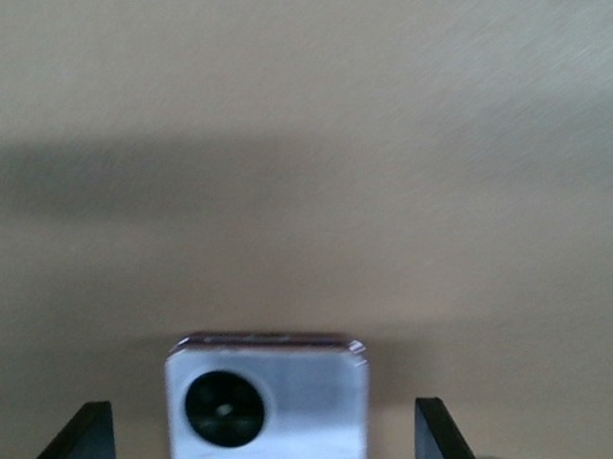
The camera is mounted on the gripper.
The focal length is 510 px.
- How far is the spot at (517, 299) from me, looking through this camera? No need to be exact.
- Around 20 cm.
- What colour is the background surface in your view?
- It is a beige-grey colour.
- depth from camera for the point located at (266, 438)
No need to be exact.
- Roughly 19 cm from the viewpoint.
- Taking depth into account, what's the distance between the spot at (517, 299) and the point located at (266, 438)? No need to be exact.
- Approximately 11 cm.
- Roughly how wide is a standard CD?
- About 12 centimetres.
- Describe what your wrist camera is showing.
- A silvery, box-like object with a dark round circle on its front sits between two dark gripper fingertips, against a plain, blurry beige-grey background.
